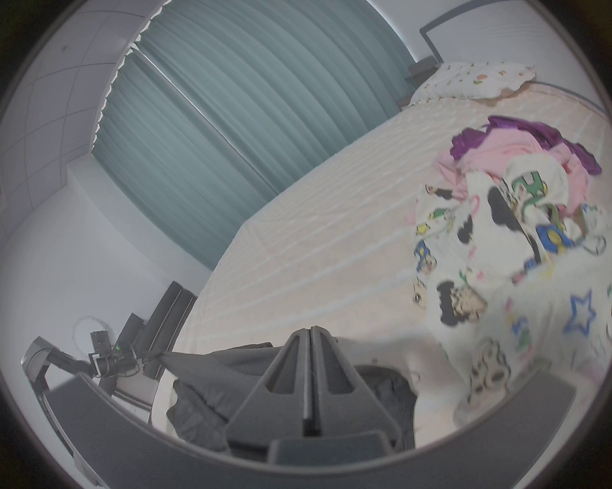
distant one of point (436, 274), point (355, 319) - point (355, 319)
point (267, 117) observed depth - 111.5 centimetres
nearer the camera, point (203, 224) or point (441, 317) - point (441, 317)
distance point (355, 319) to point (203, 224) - 215.7 centimetres
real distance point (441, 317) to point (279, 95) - 154.3 centimetres
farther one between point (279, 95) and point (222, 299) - point (279, 95)
